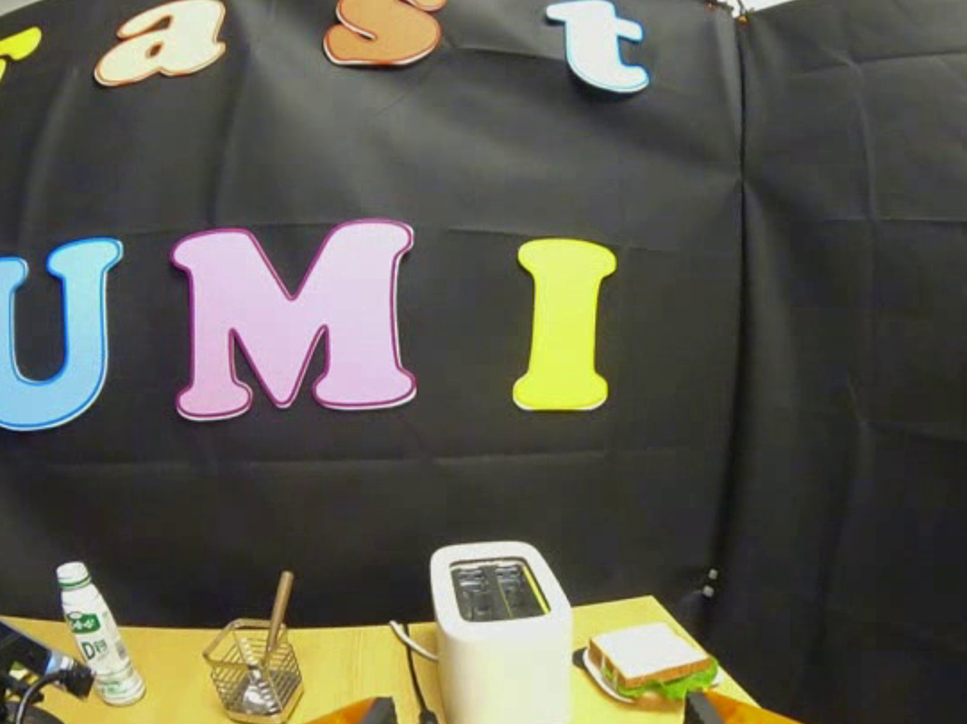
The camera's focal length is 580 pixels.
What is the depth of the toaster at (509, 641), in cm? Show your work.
True span ~ 12.2 cm
Edge pixels: (437, 647), (573, 637)
Span in pixels = sqrt((573 - 437)**2 + (647 - 637)**2) = 136 px
Distance = focal length * true span / span in pixels = 580 * 12.2 / 136 = 52.0 cm
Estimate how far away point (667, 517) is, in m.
1.084
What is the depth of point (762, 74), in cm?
95.3
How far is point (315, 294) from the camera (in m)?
0.801
